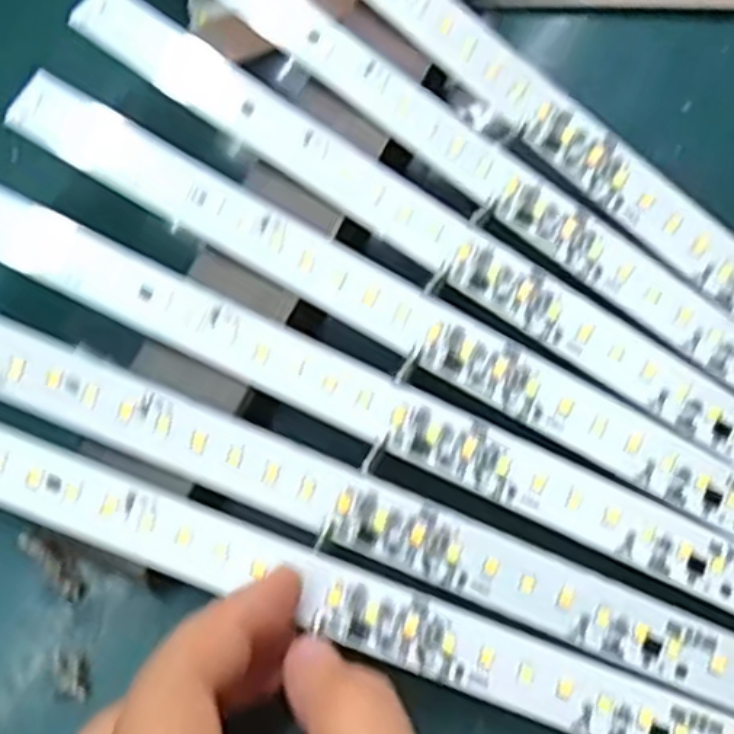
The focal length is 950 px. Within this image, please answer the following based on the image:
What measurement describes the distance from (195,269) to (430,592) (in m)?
0.106

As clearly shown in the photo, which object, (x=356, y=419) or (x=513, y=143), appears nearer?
(x=356, y=419)

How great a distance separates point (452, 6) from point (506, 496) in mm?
150

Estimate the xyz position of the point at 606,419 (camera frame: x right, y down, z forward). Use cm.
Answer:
(6.4, 1.4, 25.6)

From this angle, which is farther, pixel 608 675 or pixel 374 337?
pixel 374 337

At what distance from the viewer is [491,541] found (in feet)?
0.785

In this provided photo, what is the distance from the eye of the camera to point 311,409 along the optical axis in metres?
0.248

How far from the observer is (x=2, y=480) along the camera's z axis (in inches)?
9.07

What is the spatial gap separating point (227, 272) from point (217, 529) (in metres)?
0.071

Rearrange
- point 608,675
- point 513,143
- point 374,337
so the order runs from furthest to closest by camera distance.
point 513,143 > point 374,337 > point 608,675

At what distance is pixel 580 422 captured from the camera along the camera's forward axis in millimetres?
255

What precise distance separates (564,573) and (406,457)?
4.9 cm

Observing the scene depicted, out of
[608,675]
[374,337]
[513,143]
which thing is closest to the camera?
[608,675]

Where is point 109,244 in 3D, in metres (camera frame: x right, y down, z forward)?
(-0.070, -0.033, 0.258)

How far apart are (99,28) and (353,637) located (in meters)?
0.189

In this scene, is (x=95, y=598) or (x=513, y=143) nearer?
(x=95, y=598)

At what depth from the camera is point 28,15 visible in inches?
12.50

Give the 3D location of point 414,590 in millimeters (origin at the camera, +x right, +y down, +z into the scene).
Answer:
(12, 56, 236)

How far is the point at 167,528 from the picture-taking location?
23.3 centimetres

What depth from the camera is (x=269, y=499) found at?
0.783 ft

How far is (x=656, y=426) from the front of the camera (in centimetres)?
25.7

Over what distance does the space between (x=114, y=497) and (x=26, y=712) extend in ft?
0.196

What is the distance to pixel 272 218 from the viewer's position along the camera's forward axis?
26.5 centimetres
